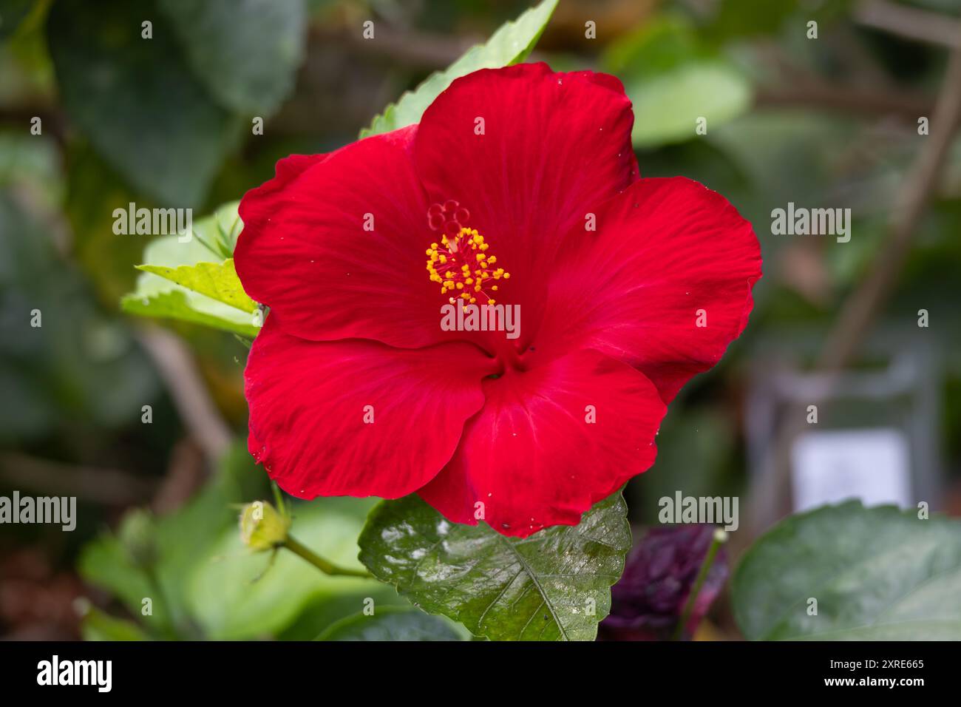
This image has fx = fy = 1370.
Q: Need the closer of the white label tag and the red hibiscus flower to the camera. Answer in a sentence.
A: Between the white label tag and the red hibiscus flower, the one that comes first in depth is the red hibiscus flower.
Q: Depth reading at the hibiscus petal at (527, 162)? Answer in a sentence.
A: From the lens, the hibiscus petal at (527, 162) is about 31.4 centimetres away.
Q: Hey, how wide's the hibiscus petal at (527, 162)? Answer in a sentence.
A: From the image, the width of the hibiscus petal at (527, 162) is estimated at 5.3 centimetres.
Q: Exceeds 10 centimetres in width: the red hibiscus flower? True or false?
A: True.
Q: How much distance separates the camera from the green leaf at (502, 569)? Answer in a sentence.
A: From the lens, the green leaf at (502, 569) is about 31.6 centimetres away.
